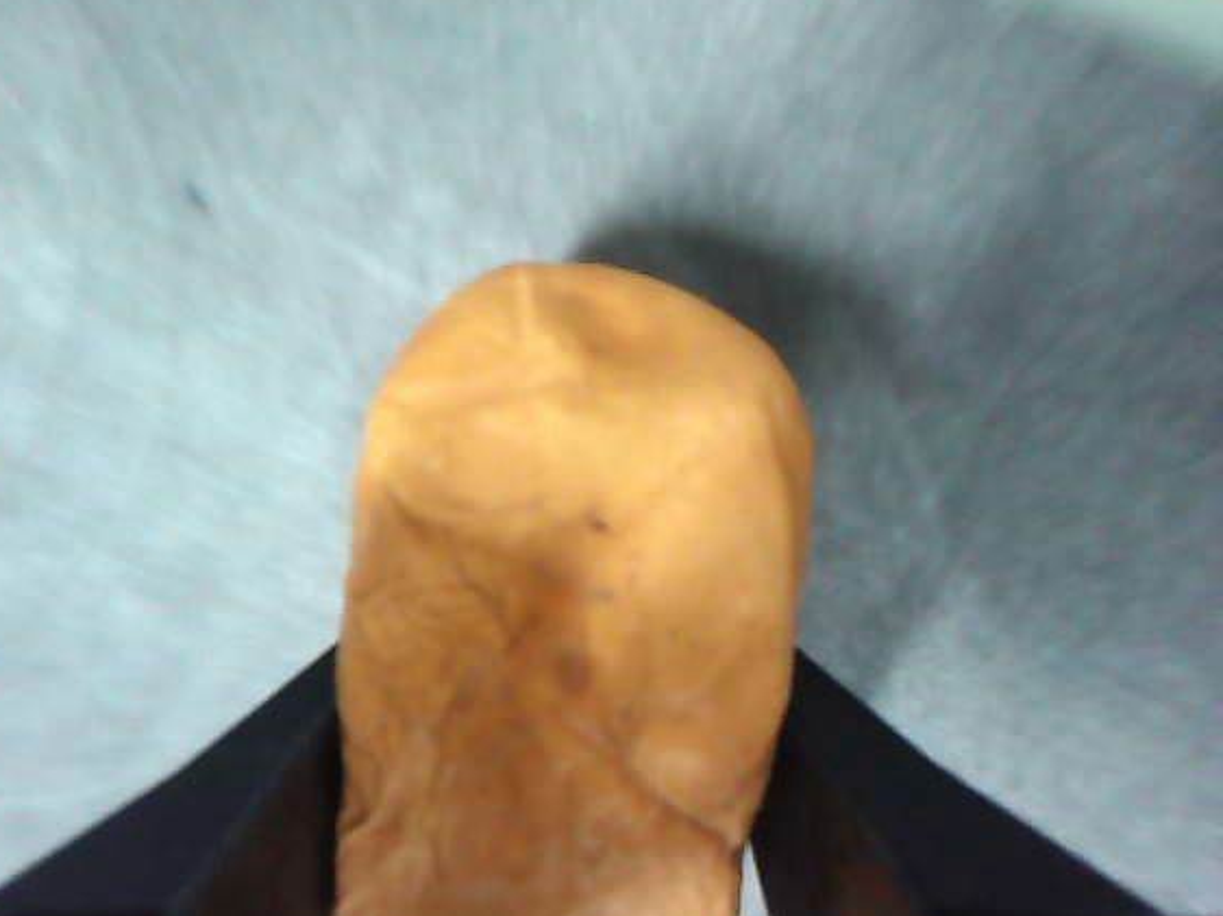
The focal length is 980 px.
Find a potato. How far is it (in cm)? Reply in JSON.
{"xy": [593, 455], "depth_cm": 9.2}
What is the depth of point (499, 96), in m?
0.141
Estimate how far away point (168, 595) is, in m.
0.163
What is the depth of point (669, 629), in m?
0.089
